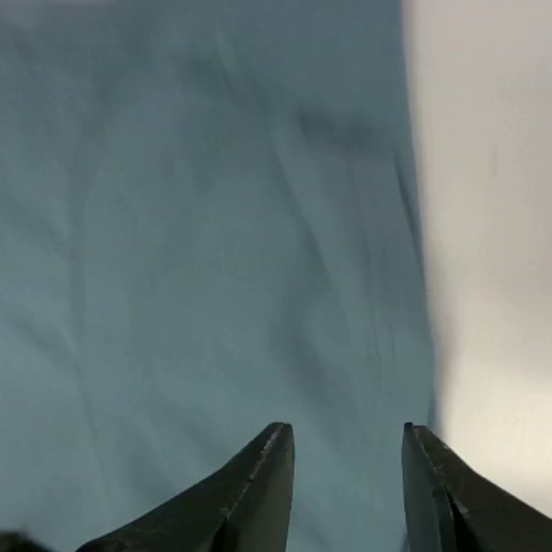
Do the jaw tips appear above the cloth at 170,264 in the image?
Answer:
no
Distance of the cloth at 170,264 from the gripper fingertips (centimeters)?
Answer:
around 17 centimeters
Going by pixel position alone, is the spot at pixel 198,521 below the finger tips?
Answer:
yes
